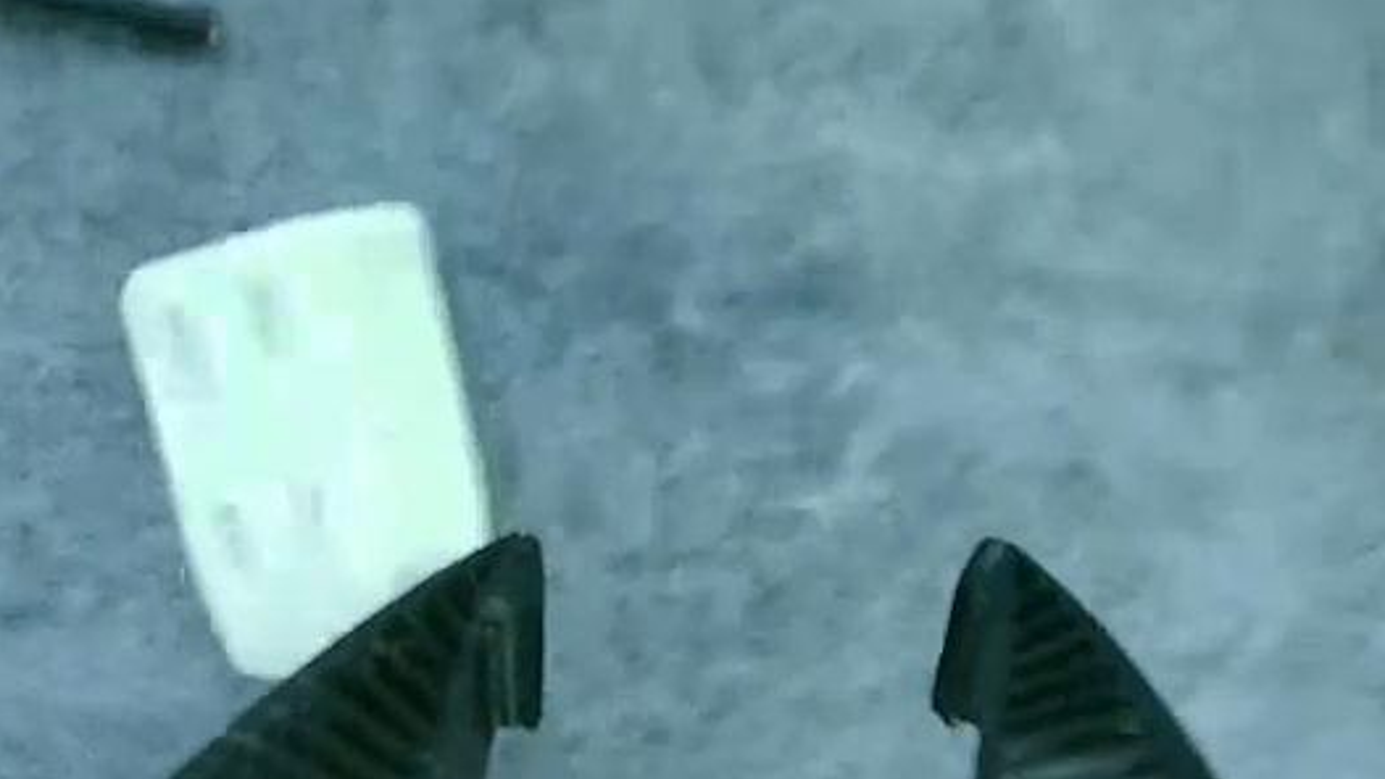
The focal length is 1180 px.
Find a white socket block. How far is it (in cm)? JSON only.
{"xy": [293, 343], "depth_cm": 14.3}
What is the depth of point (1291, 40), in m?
0.124
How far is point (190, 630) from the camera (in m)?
0.153
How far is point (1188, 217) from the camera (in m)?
0.130
